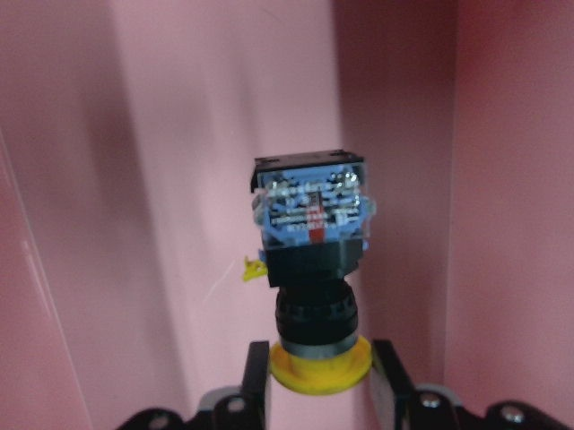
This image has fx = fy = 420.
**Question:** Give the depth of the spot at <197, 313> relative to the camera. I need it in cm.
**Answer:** 22.4

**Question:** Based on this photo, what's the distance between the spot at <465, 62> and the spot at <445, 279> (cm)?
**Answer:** 12.0

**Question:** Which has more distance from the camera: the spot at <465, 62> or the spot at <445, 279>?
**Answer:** spot at <445, 279>

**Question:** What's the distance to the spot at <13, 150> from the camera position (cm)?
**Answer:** 18.4

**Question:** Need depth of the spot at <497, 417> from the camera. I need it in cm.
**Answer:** 10.3

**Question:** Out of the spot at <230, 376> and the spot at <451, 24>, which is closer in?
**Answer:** spot at <451, 24>

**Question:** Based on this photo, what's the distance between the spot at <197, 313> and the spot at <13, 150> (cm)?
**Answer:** 11.7

